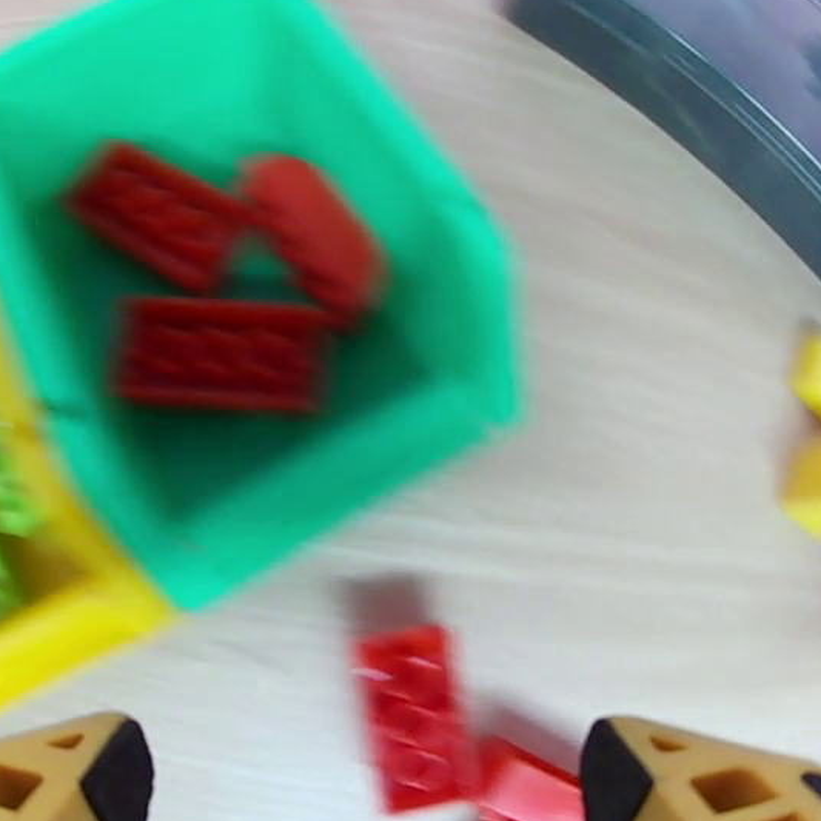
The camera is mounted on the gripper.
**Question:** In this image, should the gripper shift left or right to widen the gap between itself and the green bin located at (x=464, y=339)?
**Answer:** Left.

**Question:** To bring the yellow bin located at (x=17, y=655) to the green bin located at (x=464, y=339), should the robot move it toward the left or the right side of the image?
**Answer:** Right.

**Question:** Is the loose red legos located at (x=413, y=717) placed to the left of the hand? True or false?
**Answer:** False.

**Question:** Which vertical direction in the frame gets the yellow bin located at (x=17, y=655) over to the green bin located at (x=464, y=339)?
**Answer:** Up.

